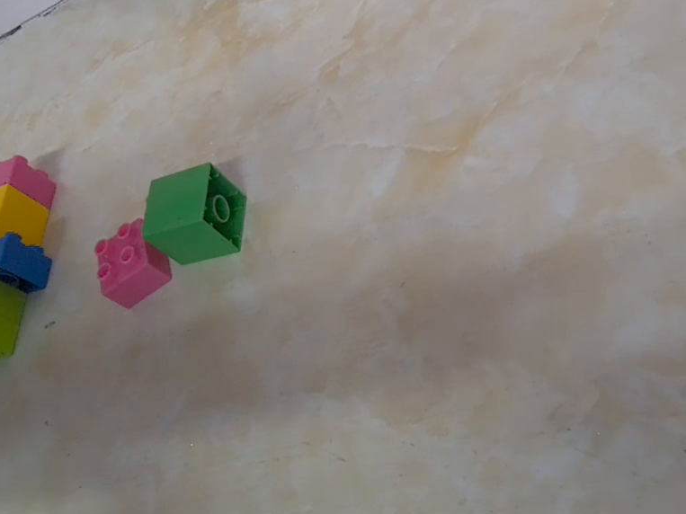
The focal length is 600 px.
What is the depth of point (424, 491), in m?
0.224
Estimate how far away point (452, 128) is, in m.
0.279
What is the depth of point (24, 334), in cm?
36.9
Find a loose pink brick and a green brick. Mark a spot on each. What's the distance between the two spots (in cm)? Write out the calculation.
Loose pink brick: pixel (132, 263), depth ≈ 31.4 cm
Green brick: pixel (197, 213), depth ≈ 29.0 cm
Difference in the image plane ≈ 4.5 cm
Depth difference = 31.4 - 29.0 = 2.4 cm
Straight-line distance = sqrt(difference in the image plane^2 + depth difference^2) = sqrt(4.5^2 + 2.4^2) = 5.1 cm
